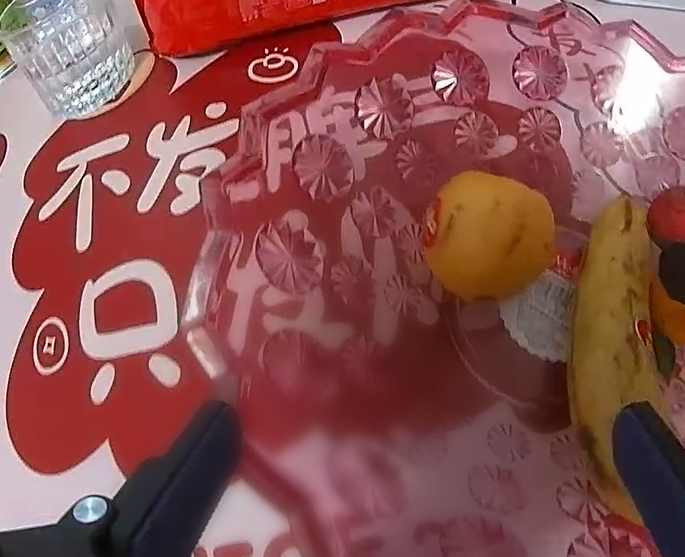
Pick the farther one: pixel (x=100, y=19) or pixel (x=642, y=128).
pixel (x=100, y=19)

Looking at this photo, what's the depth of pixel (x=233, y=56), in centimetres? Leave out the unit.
31.1

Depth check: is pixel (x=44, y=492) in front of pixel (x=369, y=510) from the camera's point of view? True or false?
False.

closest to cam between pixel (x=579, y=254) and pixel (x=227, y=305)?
pixel (x=227, y=305)

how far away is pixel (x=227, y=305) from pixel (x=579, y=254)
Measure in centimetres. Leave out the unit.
16.2

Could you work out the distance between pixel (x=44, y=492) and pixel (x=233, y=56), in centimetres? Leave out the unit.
28.6

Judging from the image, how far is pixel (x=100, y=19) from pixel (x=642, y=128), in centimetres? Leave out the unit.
34.3

